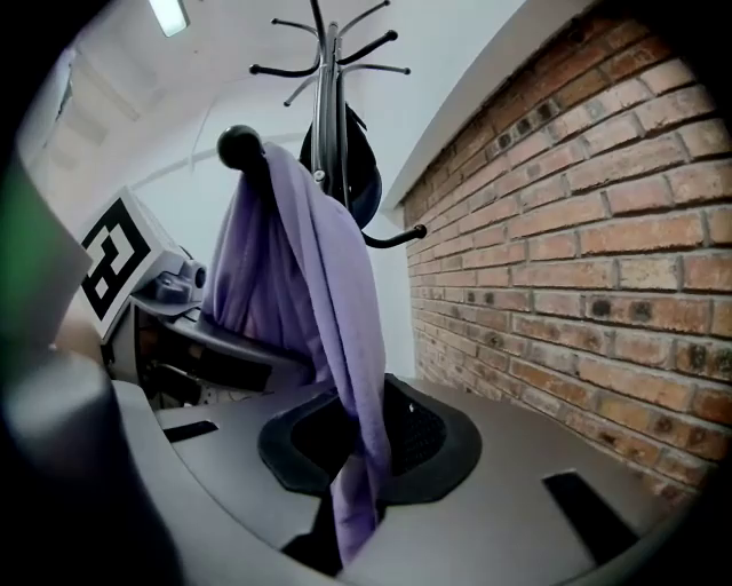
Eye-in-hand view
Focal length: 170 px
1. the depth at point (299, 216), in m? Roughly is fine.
I'd say 0.08 metres.
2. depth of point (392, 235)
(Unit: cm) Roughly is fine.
Roughly 100 centimetres from the viewpoint.
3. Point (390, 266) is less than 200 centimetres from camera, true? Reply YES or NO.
YES.
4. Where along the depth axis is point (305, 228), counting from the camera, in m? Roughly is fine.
The depth is 0.08 metres.
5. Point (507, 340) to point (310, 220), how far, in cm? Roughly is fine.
That's roughly 51 centimetres.
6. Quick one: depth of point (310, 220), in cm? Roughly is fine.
That's 8 centimetres.
